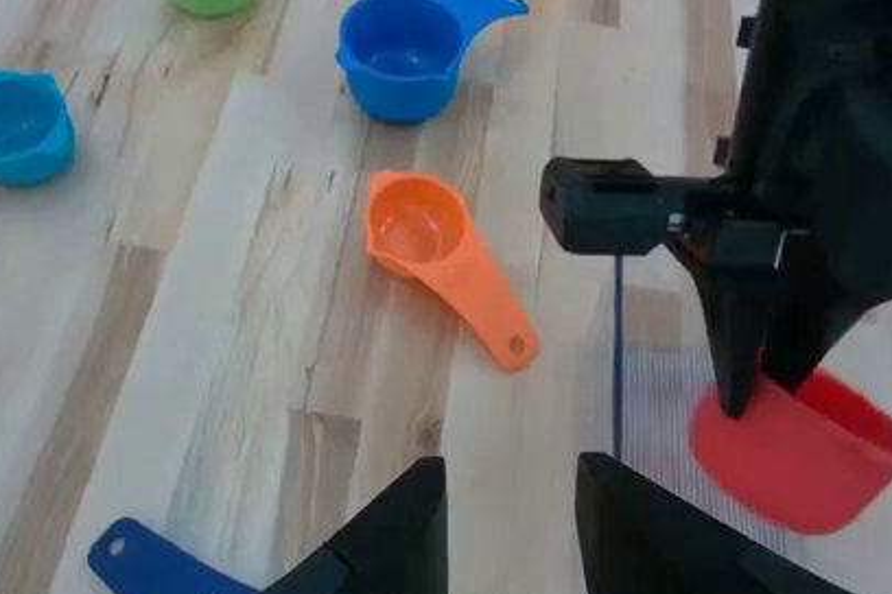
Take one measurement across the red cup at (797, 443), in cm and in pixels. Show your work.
Physical size ≈ 6.5 cm
Endpoints: (750, 507), (843, 383)
Apparent size = √((843 − 750)² + (507 − 383)²) = 155 px
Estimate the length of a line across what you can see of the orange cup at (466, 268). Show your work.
Physical size ≈ 12.0 cm
Endpoints: (369, 186), (529, 321)
Apparent size = √((529 − 369)² + (321 − 186)²) = 209 px
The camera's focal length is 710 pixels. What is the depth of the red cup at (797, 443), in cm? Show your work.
Distance from the camera = focal length × physical size / apparent size = 710 × 6.5 / 155 = 29.8 cm
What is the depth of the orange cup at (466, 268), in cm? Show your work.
Distance from the camera = focal length × physical size / apparent size = 710 × 12.0 / 209 = 40.8 cm
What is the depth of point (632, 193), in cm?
22.3
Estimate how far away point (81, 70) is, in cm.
46.7
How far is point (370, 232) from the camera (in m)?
0.40
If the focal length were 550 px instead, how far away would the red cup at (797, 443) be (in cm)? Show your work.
Distance from the camera = focal length × physical size / apparent size = 550 × 6.5 / 155 = 23.1 cm
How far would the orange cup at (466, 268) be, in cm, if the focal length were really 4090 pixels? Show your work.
Distance from the camera = focal length × physical size / apparent size = 4090 × 12.0 / 209 = 234.8 cm
